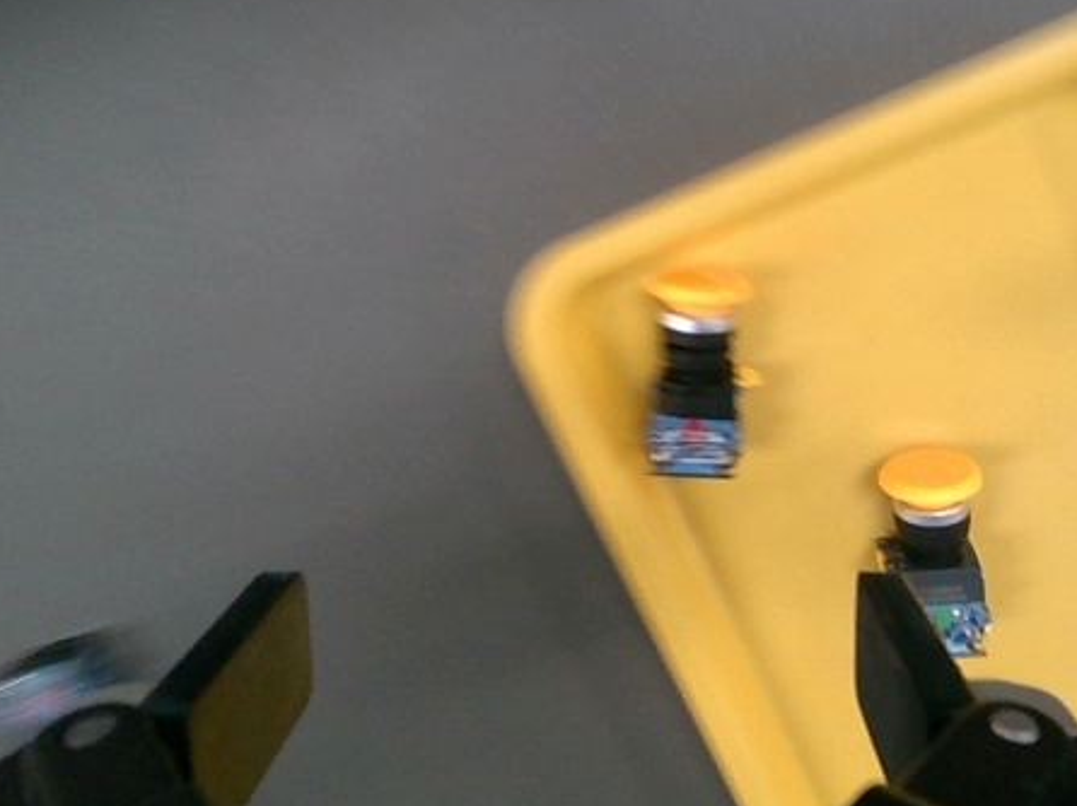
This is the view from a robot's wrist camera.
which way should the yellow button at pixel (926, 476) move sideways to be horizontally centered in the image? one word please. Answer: left
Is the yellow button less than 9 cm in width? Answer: yep
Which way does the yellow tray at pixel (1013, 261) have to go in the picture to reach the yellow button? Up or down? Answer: down
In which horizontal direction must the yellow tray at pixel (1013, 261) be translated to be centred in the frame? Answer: left
